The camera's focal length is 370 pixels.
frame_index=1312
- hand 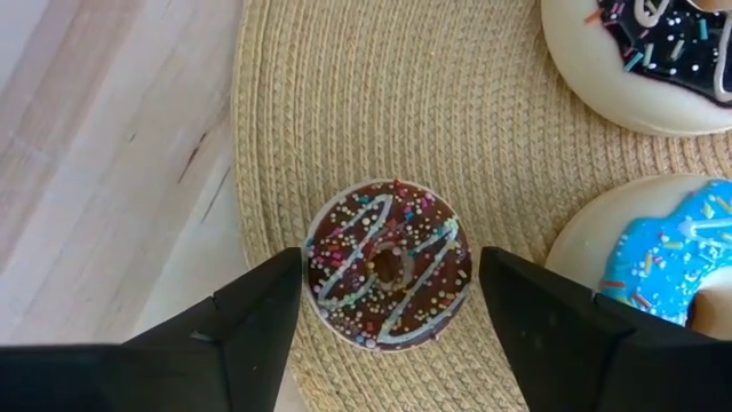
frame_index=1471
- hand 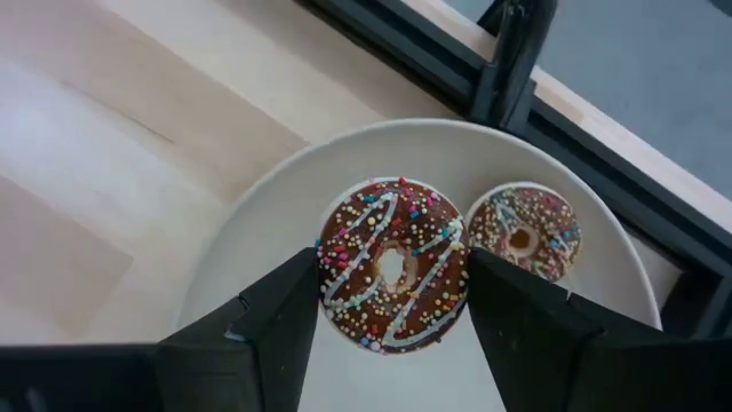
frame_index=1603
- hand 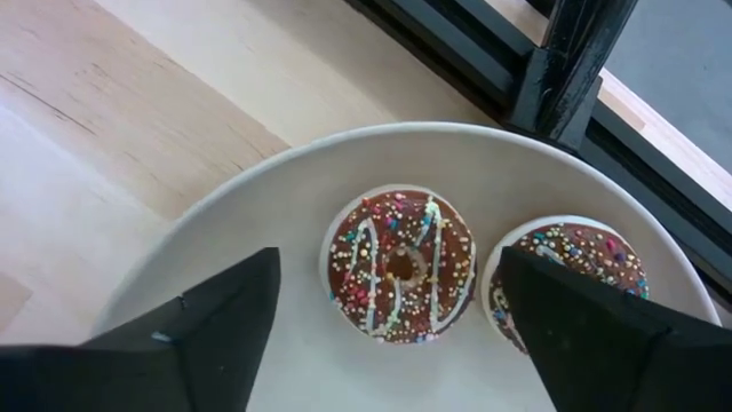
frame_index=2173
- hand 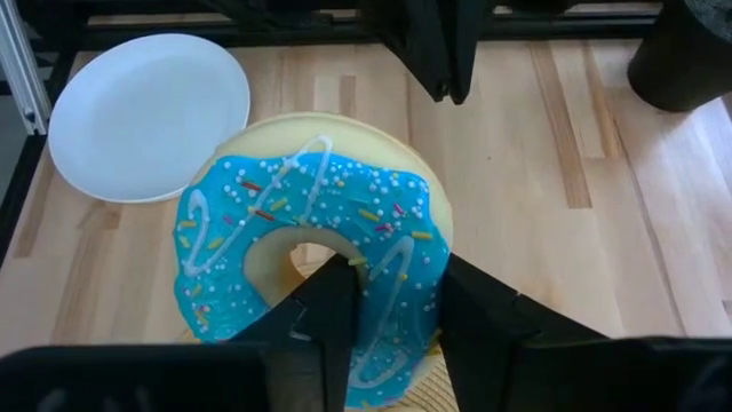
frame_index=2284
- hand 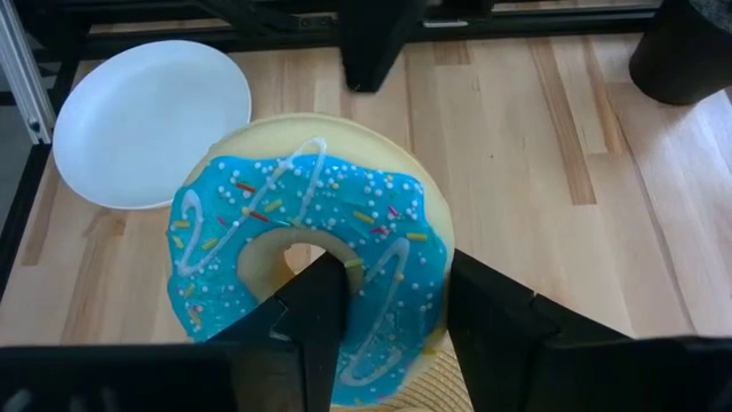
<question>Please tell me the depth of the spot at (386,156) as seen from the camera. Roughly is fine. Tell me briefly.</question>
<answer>The depth is 86 mm.</answer>
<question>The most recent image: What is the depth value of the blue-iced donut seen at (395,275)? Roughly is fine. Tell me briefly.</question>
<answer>Around 88 mm.</answer>
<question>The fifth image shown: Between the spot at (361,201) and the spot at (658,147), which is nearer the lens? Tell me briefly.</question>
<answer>I'd say the spot at (361,201).</answer>
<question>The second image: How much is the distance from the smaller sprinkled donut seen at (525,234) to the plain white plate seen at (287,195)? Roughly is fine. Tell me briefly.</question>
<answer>Just about 101 mm.</answer>
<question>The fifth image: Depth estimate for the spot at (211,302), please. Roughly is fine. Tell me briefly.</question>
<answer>The camera is 98 mm from the spot at (211,302).</answer>
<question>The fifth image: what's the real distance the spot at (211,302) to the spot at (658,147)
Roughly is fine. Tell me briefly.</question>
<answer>I get 425 mm.</answer>
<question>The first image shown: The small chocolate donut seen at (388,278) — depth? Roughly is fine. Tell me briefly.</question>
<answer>Estimated at 101 mm.</answer>
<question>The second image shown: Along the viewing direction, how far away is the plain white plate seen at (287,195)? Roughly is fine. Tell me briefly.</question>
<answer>About 154 mm from the camera.</answer>
